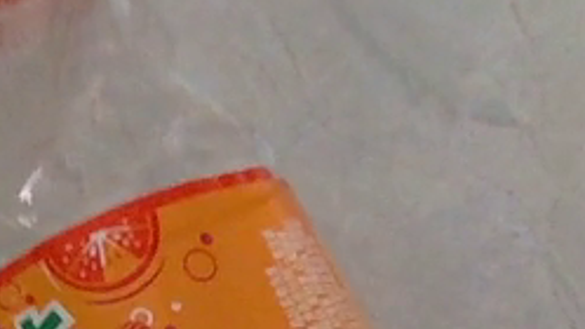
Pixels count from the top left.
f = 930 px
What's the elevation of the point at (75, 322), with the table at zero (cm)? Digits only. 5.2
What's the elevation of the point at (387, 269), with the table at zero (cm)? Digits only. 0.0
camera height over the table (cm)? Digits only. 15.9
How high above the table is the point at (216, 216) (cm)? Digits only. 5.3
